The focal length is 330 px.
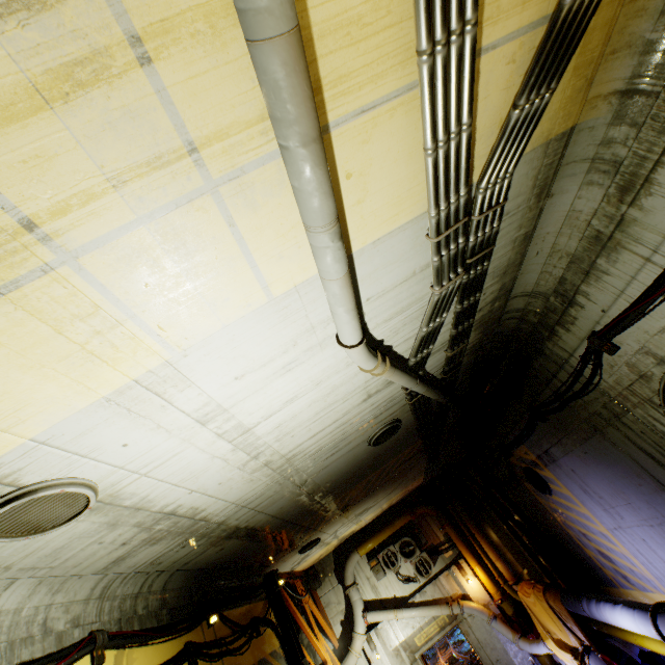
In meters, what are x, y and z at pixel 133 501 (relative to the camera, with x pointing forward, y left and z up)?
(3.76, 2.25, -1.91)

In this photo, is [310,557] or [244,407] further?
[310,557]

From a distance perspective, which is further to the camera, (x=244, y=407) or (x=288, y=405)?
(x=288, y=405)

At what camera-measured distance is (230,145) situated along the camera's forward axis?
185cm

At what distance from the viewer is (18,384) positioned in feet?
7.01

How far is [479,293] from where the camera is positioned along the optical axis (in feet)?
15.0

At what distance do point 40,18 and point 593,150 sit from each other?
4.64 metres

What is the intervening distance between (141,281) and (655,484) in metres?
7.96

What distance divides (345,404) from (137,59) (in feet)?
14.3

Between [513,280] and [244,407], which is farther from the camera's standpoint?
[513,280]

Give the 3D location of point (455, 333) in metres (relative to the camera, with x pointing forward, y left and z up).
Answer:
(5.08, -1.88, -0.01)

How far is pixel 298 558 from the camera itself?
39.1 feet

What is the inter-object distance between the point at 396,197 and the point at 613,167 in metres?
2.76

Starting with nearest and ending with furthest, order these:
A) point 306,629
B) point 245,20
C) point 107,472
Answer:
point 245,20, point 107,472, point 306,629

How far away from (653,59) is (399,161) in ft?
8.39

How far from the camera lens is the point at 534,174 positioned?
3557mm

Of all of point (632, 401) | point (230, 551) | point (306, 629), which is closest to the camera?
point (632, 401)

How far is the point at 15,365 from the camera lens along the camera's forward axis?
204 cm

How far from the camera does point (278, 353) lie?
11.0 ft

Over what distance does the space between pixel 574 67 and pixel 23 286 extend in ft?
14.2

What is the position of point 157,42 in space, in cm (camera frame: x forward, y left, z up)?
(143, 75, 125)

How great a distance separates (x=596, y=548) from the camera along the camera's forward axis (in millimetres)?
8305

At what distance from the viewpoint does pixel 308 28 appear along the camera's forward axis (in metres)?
1.68
